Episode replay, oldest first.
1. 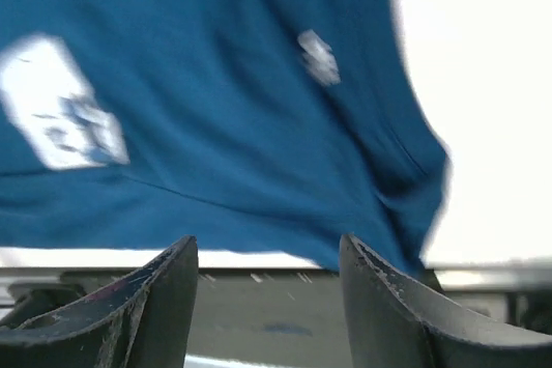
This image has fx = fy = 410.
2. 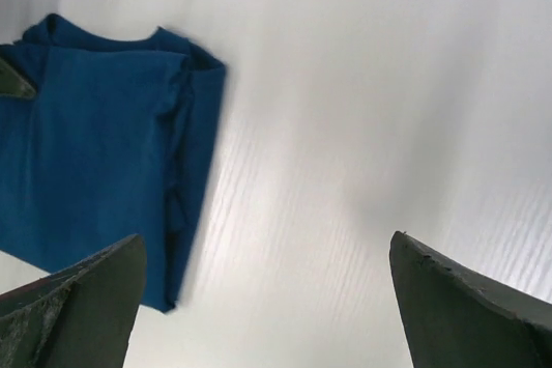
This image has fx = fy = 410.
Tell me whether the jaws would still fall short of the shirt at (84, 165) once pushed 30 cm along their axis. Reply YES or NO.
NO

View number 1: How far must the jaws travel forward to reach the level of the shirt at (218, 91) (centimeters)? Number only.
13

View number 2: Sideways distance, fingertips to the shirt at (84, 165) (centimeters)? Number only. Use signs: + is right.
-18

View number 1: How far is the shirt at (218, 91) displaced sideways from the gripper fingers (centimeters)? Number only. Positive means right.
-3

